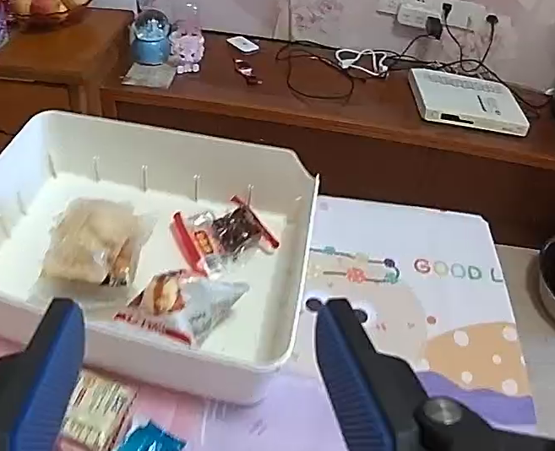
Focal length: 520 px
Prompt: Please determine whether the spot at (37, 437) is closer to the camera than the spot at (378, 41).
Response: yes

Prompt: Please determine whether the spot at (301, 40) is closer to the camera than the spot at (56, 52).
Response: no

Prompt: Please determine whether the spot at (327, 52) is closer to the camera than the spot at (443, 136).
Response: no

